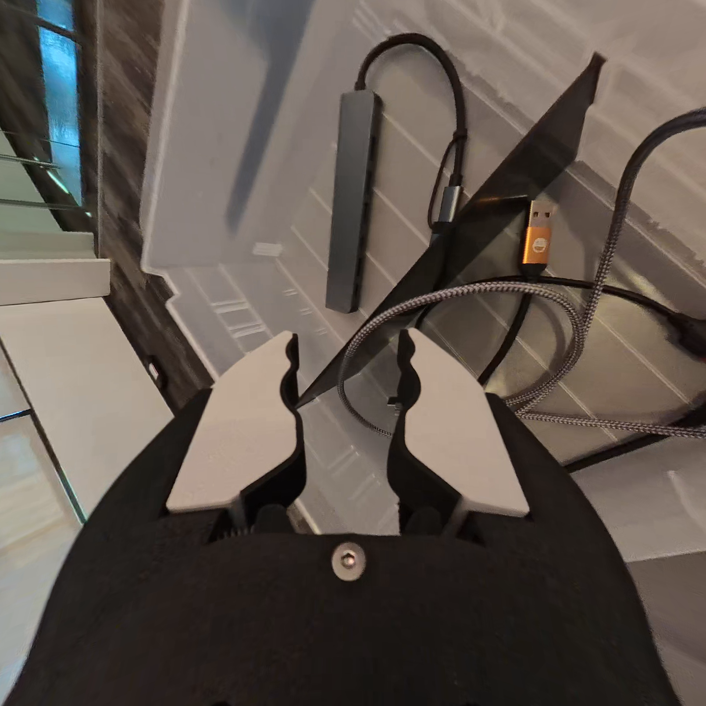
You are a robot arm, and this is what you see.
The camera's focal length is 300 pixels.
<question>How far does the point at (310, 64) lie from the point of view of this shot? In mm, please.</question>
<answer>~206 millimetres</answer>
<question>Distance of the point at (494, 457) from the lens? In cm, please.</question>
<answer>~7.2 centimetres</answer>
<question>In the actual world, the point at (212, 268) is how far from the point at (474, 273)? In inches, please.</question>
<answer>~7.6 inches</answer>
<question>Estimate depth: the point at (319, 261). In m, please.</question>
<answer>~0.245 metres</answer>
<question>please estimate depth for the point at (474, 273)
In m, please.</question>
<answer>~0.178 metres</answer>
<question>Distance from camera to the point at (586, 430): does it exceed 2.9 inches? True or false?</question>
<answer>True</answer>
